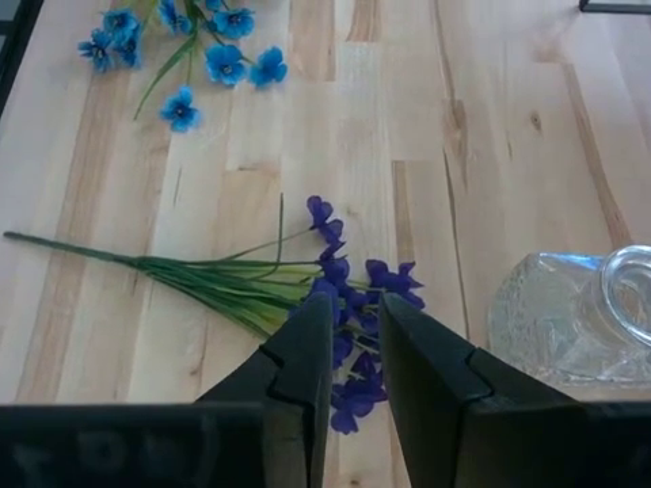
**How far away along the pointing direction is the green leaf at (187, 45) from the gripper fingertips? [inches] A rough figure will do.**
Roughly 13 inches

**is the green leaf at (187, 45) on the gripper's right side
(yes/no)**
No

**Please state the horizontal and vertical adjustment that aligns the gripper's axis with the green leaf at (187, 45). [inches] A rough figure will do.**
5 inches left, 3 inches up

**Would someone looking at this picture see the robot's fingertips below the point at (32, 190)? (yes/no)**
Yes

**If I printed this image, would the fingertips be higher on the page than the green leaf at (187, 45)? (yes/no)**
No

